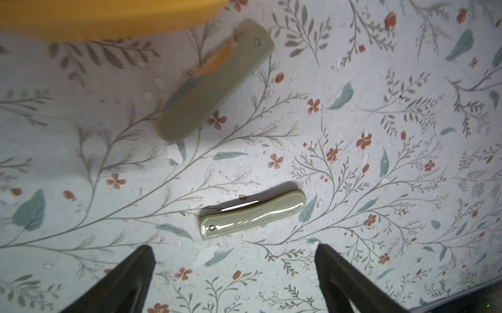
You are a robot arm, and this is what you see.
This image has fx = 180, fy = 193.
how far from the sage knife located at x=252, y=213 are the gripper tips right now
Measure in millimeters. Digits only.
66
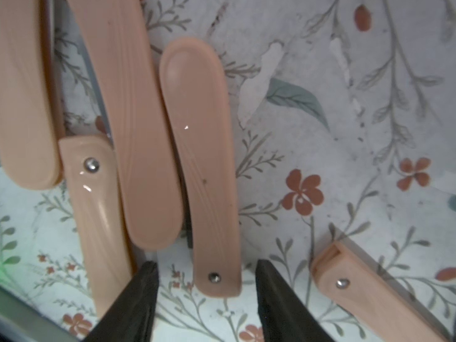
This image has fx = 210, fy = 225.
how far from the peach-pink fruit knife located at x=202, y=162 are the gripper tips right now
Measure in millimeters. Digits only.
51
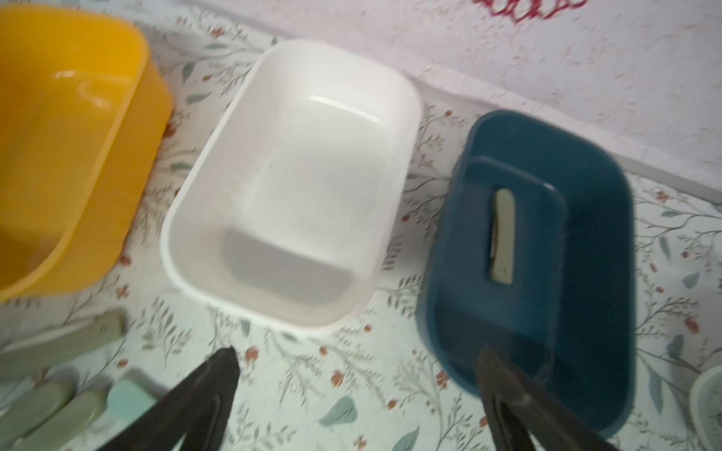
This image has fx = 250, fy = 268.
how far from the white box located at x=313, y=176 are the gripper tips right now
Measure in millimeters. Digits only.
215
